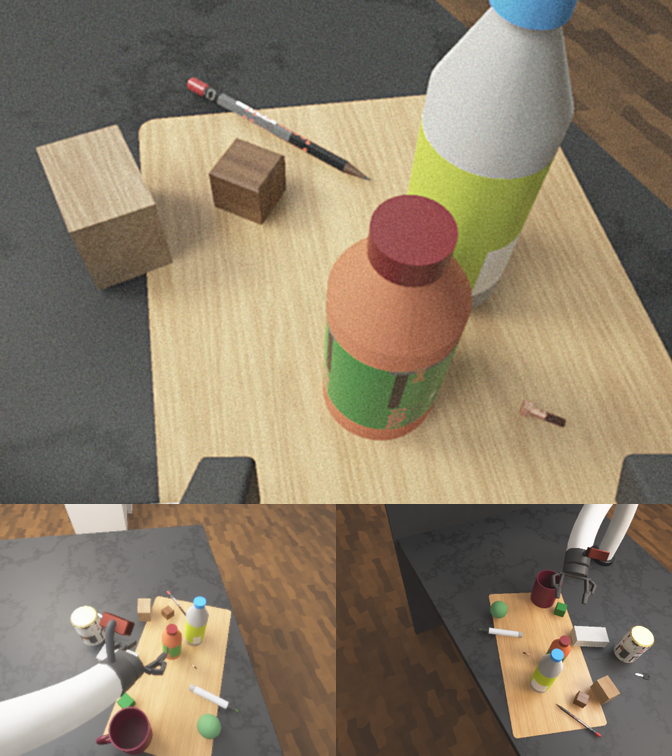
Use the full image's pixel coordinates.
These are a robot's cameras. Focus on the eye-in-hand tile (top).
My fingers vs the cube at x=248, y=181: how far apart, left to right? 8.2 cm left
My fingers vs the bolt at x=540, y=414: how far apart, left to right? 6.8 cm right
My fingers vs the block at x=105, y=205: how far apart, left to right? 14.1 cm left
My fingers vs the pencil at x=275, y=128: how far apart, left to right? 7.7 cm left
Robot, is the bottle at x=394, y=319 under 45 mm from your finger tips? nope
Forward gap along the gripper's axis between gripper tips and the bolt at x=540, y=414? about 16.0 cm
